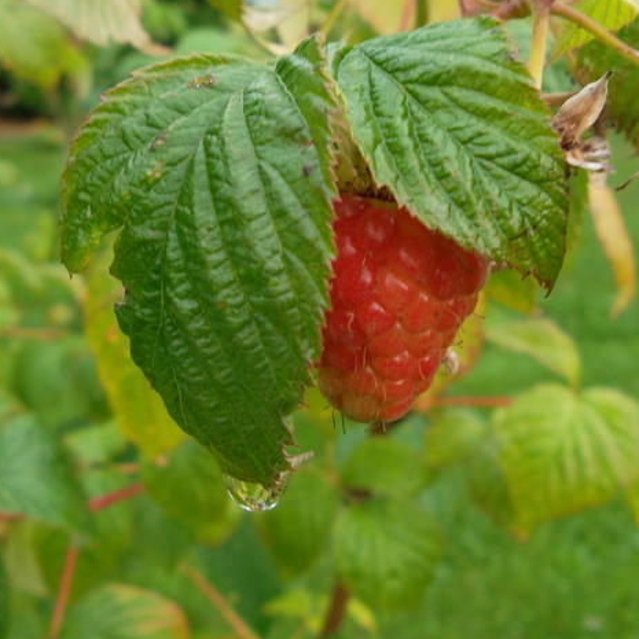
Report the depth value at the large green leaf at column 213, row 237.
about 0.137 meters
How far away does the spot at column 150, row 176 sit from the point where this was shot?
about 0.140 meters
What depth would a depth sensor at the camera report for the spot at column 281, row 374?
about 0.133 meters
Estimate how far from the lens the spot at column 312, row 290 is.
about 0.133 meters
